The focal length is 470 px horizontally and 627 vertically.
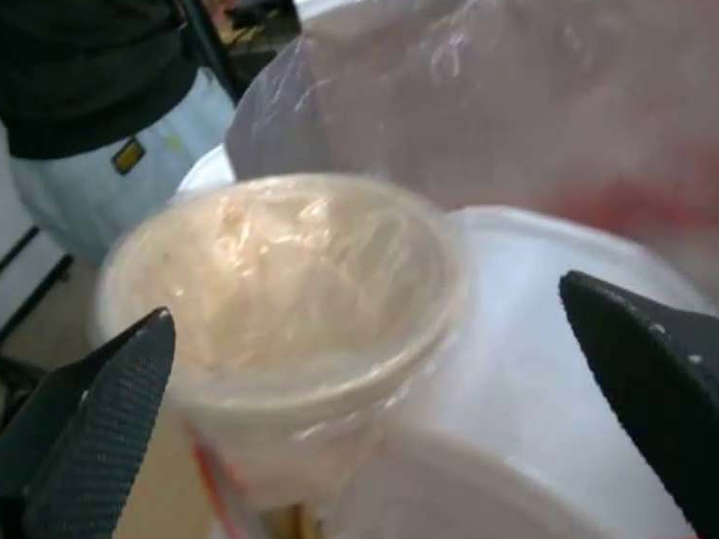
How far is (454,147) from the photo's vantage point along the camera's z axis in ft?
1.22

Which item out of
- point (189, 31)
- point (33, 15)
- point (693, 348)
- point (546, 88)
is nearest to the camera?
point (693, 348)

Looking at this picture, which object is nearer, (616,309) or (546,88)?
(616,309)

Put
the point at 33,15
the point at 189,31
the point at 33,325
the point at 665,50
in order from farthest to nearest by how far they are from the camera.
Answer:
1. the point at 33,325
2. the point at 189,31
3. the point at 33,15
4. the point at 665,50

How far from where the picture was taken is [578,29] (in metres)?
0.32

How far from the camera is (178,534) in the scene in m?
0.45

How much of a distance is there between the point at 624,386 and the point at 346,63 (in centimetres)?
27.5

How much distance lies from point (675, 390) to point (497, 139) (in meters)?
0.30

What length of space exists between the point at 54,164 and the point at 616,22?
742mm

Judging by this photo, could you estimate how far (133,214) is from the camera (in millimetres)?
729

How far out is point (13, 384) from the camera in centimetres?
155.2

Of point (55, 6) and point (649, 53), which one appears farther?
point (55, 6)

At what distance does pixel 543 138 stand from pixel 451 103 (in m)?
0.07

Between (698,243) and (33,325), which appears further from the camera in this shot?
(33,325)

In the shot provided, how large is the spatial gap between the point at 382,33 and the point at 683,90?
0.19 meters

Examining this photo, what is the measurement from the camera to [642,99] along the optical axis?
0.32m

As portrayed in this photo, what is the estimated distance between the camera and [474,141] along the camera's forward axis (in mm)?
369

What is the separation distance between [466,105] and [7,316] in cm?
238.7

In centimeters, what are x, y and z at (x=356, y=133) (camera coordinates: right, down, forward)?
(-0.4, -7.9, 36.5)

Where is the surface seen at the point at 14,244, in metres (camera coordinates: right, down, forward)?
(-1.605, -0.088, 2.029)

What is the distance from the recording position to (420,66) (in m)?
0.34

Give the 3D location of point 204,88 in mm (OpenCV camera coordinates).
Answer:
(-268, -234, 781)

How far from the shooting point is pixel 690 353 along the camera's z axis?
3.31 inches
